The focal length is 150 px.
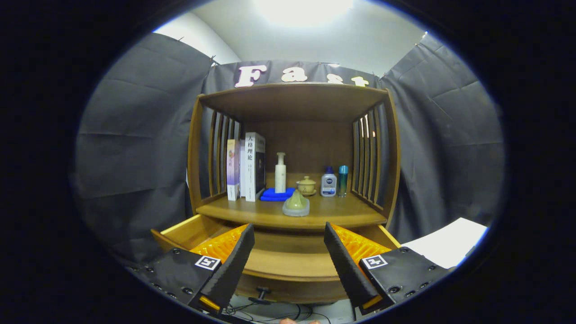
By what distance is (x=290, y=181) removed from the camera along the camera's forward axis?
25.44 inches

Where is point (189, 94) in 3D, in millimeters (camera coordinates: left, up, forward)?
(831, 687, 840)

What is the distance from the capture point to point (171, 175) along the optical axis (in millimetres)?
682

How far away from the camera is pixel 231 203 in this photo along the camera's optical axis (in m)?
0.427

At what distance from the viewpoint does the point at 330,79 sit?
3.841 feet

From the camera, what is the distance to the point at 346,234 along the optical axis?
0.367 ft

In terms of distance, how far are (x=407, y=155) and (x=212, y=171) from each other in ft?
3.851

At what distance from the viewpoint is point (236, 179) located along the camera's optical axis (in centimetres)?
47.3

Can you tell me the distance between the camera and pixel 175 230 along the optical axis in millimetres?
224

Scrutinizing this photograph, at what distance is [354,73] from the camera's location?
3.983 ft

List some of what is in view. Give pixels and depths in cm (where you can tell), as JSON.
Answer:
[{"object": "small lidded cup", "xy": [306, 185], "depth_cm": 54.7}, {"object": "wooden cabinet", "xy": [295, 104], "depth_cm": 42.0}, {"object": "white pump bottle", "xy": [280, 173], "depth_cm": 54.7}, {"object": "countertop", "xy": [335, 211], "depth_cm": 38.5}, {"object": "white sheet", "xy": [449, 243]}, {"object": "teal bottle", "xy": [343, 180], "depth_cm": 53.9}]

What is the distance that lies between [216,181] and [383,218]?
53.8 centimetres

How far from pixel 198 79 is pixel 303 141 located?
1253 mm

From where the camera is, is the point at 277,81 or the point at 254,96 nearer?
the point at 254,96

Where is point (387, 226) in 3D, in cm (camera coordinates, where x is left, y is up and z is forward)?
(-23.9, -16.7, 28.3)

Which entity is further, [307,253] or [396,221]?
[396,221]

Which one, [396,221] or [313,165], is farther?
[396,221]

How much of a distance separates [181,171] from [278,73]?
49.86 inches
